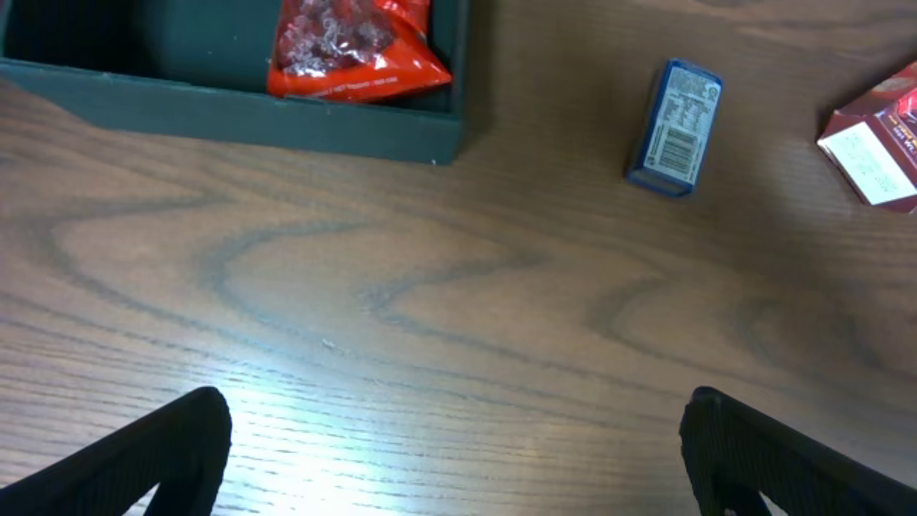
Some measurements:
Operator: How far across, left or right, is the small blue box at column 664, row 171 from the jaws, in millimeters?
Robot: Compared with the fingertips, the small blue box at column 664, row 171 sits off to the side by 125 millimeters right.
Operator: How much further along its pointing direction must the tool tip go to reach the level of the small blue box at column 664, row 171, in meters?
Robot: The gripper's remaining advance to be level with the small blue box at column 664, row 171 is 0.205 meters.
